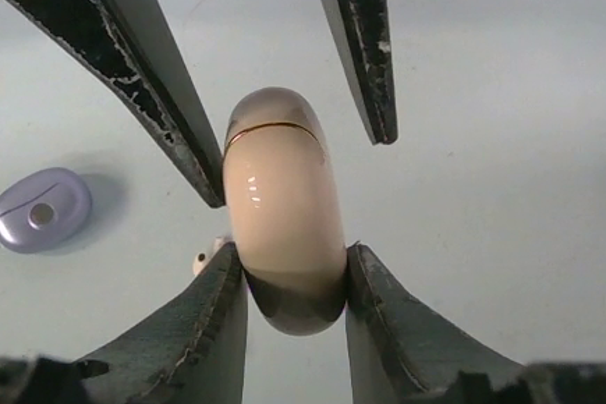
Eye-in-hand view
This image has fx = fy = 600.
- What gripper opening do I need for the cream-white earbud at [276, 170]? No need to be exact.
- 0.02 m
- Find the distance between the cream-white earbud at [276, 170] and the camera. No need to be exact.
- 0.12 m
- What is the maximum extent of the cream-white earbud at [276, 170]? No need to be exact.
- 0.05 m
